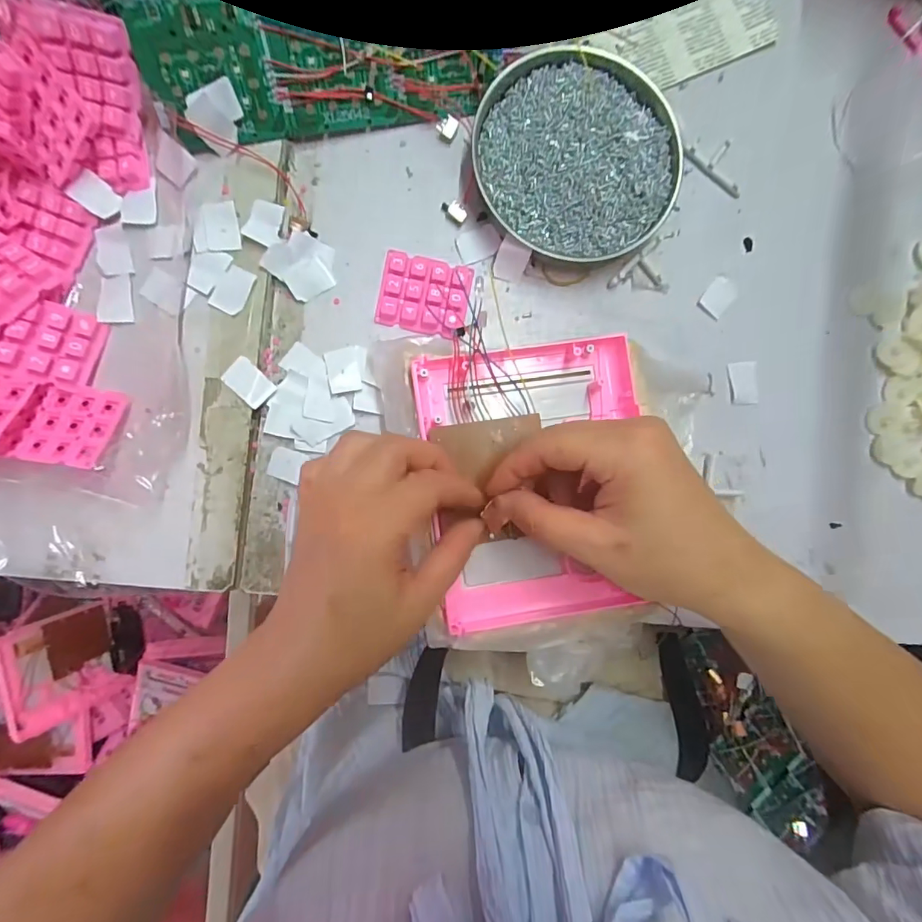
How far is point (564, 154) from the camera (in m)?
0.313
